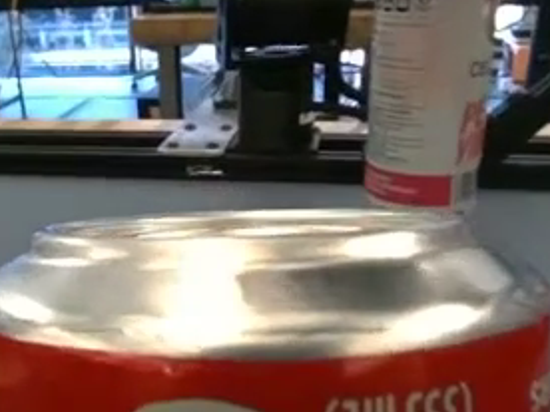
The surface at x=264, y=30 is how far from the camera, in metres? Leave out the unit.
0.444

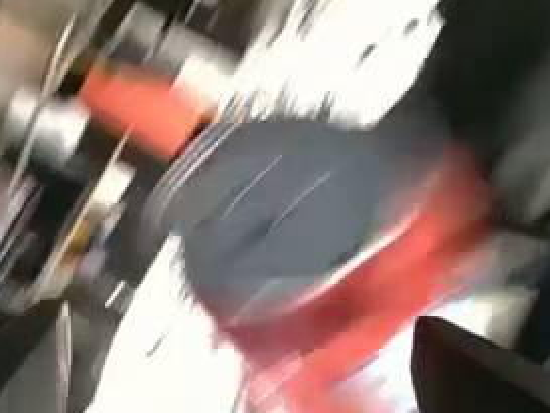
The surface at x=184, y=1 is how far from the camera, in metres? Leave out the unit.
3.912

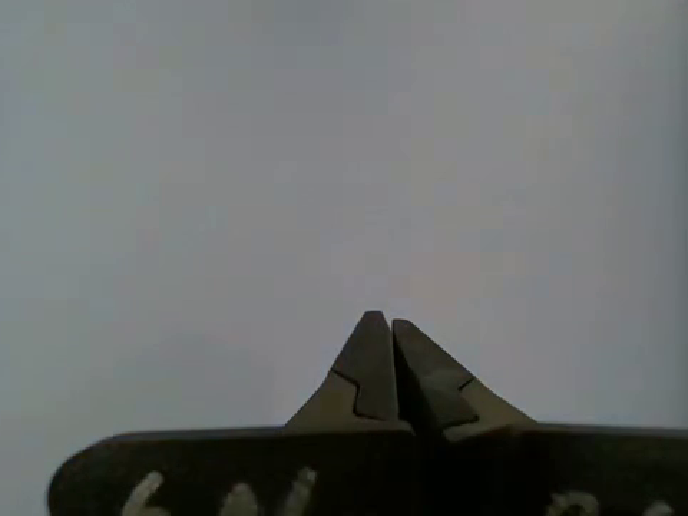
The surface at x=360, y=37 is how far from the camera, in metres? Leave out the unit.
0.293

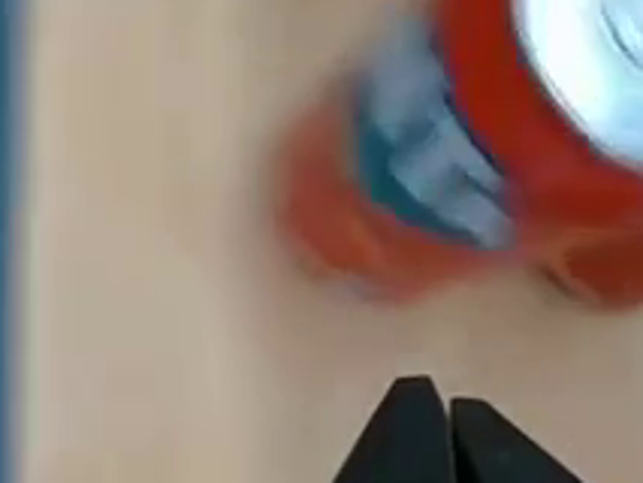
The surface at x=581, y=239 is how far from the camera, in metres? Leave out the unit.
0.195

